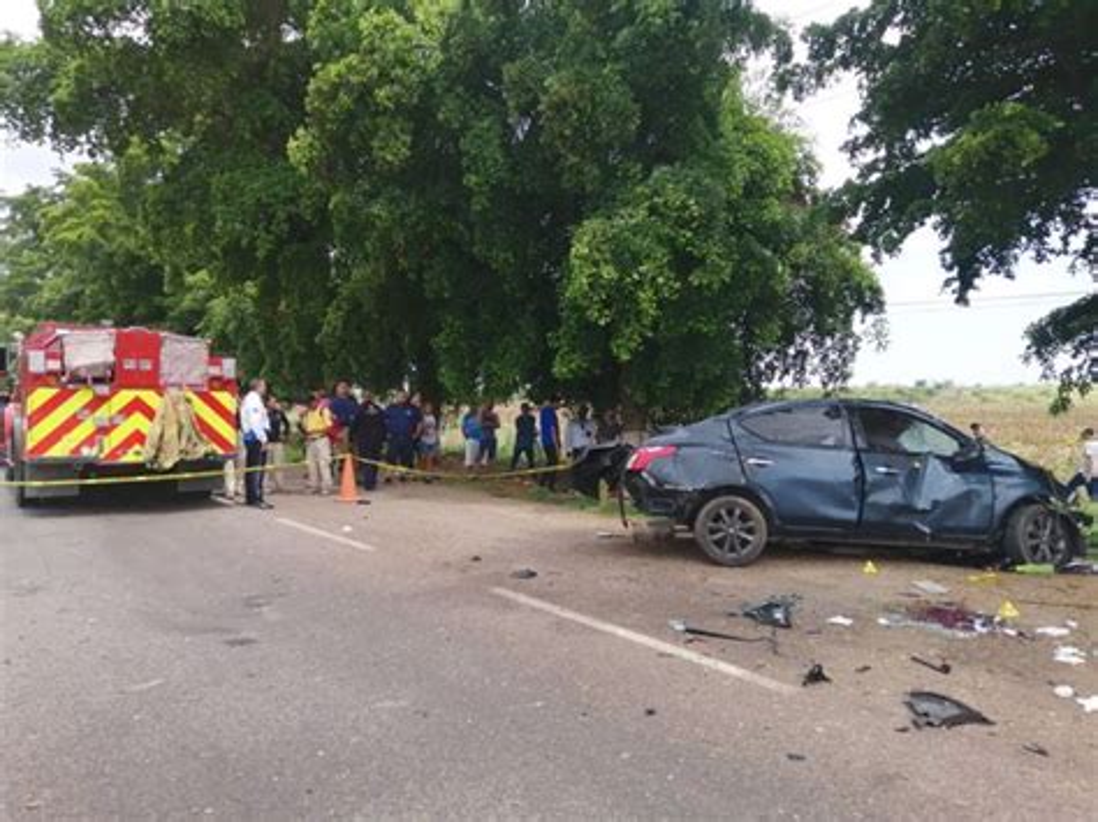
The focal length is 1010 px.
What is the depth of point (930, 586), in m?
8.559
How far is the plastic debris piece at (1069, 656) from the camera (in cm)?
646.5
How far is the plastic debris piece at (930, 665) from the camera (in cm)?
618.4
